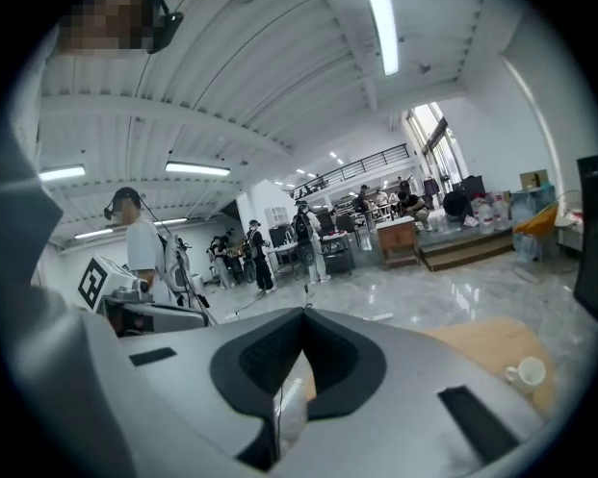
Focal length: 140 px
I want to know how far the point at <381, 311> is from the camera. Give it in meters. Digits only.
1.40

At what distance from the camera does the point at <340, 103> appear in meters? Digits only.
1.82

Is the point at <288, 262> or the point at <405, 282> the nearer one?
point at <405, 282>

